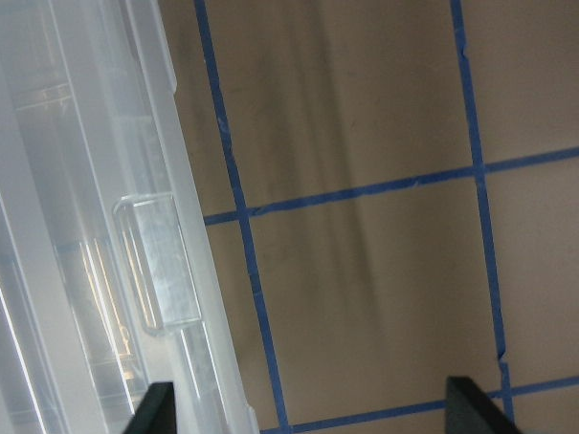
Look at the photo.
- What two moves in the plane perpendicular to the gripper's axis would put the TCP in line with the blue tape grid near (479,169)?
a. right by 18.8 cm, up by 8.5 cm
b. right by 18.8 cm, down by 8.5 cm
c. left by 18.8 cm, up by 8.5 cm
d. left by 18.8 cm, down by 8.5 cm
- a
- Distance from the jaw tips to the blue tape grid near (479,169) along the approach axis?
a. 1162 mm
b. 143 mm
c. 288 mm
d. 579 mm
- c
